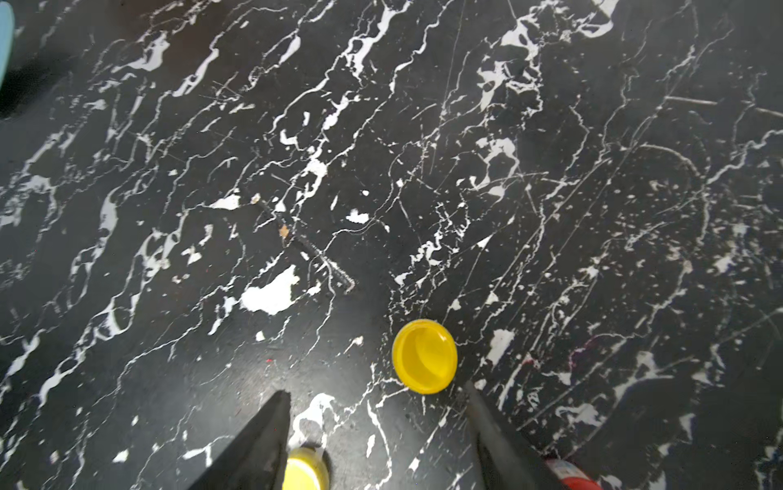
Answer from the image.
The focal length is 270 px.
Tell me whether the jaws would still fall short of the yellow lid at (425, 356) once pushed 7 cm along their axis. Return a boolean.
false
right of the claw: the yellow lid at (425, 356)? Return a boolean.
true
